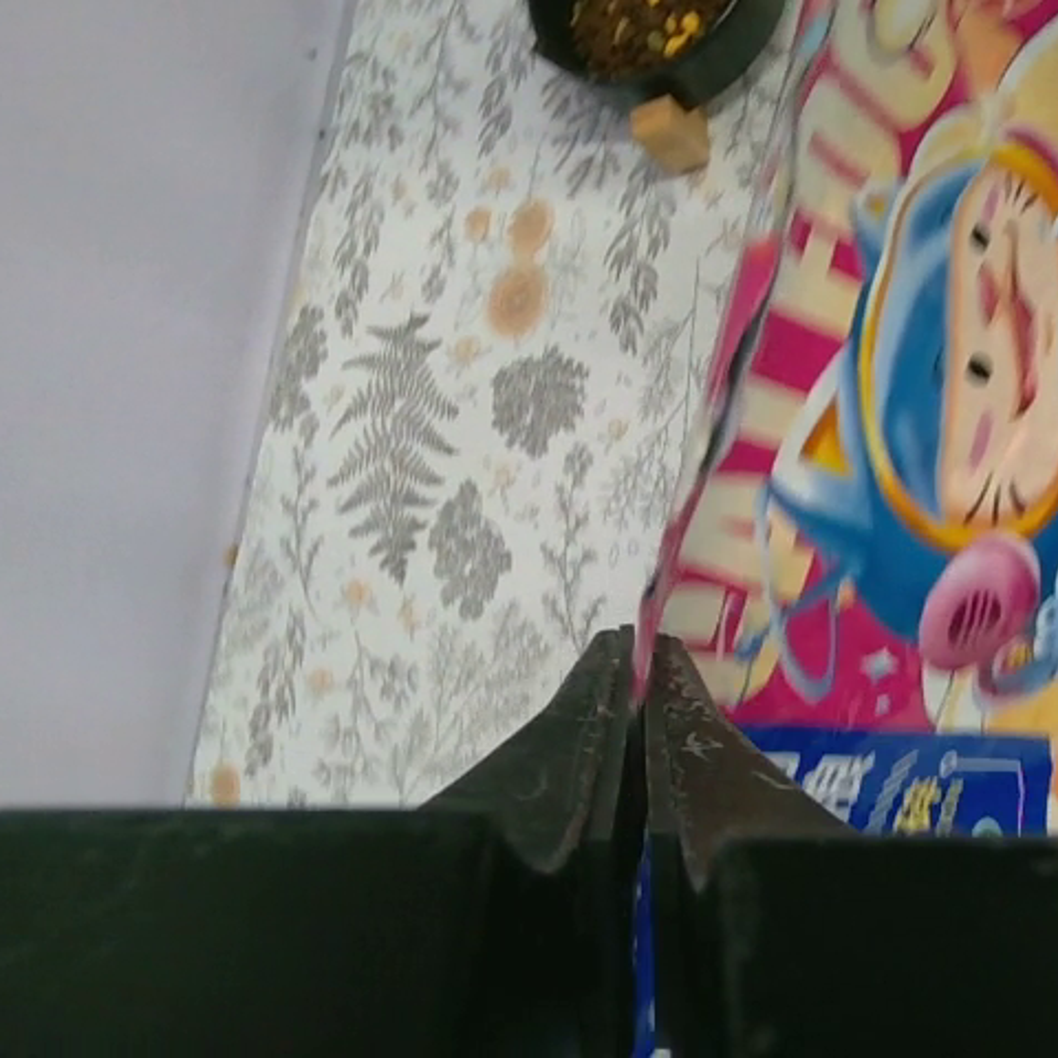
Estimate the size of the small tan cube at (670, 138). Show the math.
True size ~ 3.5 cm
Endpoints: (670, 98), (670, 170)
Apparent size = 170 - 98 = 72 px
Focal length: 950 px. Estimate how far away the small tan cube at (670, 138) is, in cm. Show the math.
Distance = focal length * true size / apparent size = 950 * 3.5 / 72 = 46.2 cm
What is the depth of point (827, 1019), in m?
0.03
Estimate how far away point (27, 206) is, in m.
0.49
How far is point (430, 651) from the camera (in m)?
0.52
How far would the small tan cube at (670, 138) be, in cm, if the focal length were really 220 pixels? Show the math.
Distance = focal length * true size / apparent size = 220 * 3.5 / 72 = 10.7 cm
